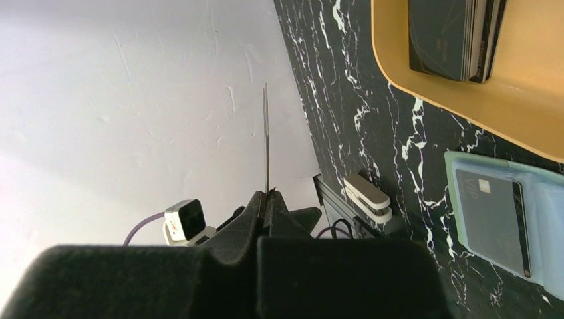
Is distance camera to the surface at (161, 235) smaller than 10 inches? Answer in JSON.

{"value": false}

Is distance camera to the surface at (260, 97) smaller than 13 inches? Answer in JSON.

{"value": false}

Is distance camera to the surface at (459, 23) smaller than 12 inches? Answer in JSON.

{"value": true}

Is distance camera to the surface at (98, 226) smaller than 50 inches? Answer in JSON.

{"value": true}

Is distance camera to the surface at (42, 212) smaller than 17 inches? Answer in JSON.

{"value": false}

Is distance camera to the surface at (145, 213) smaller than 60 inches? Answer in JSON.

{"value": true}

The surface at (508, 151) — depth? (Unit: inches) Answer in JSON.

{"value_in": 8.4}

